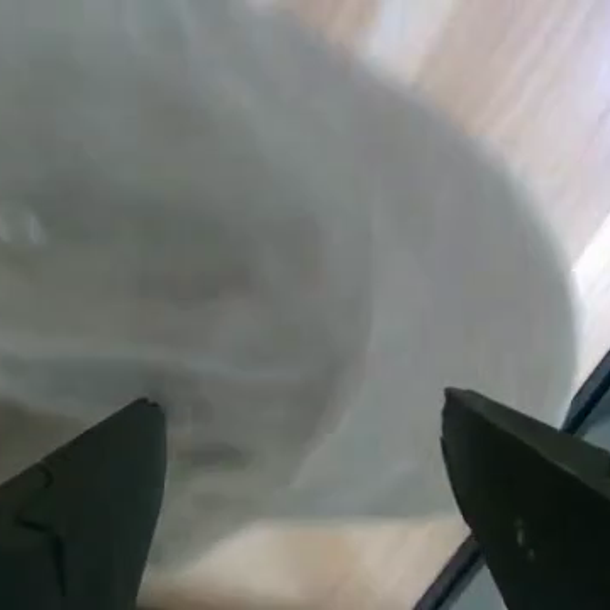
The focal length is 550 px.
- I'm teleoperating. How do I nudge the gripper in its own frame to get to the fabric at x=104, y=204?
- Left: 0.051 m, then up: 0.031 m, then forward: 0.058 m
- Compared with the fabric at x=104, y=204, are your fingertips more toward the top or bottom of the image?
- Bottom
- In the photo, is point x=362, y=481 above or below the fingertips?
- Below
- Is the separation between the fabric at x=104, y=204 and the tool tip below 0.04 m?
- Nope
